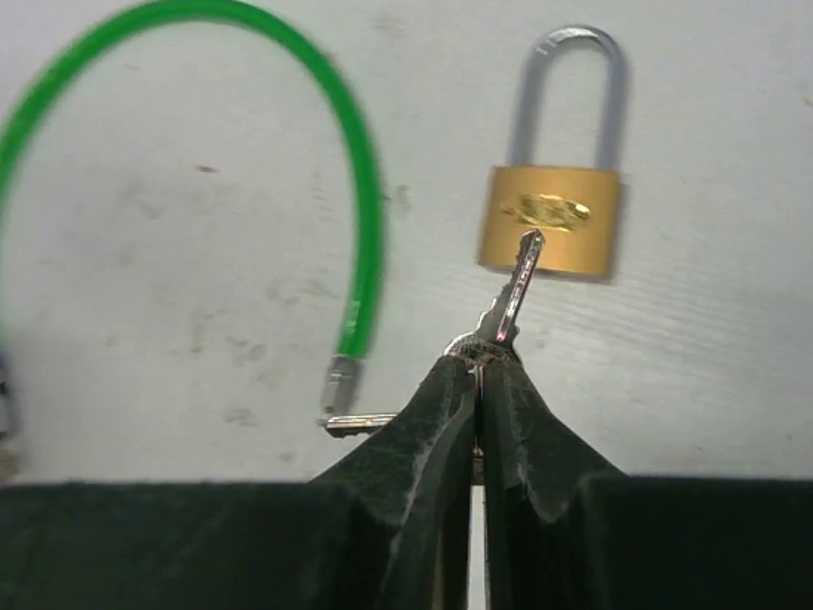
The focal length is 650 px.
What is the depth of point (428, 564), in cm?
6.9
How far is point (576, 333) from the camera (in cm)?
27.5
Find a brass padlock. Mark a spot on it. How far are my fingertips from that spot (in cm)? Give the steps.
Where the fingertips would meet: pixel (478, 372), depth ~ 14.9 cm
Brass padlock: pixel (559, 199), depth ~ 27.1 cm
Forward = object depth - fingertip depth = 27.1 - 14.9 = 12.2 cm
Right of the fingertips ~ 3.1 cm
Down from the fingertips ~ -5.8 cm
Distance = sqrt(forward**2 + right**2 + down**2) = sqrt(12.2**2 + 3.1**2 + (-5.8)**2) = 13.9 cm
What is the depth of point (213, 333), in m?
0.336
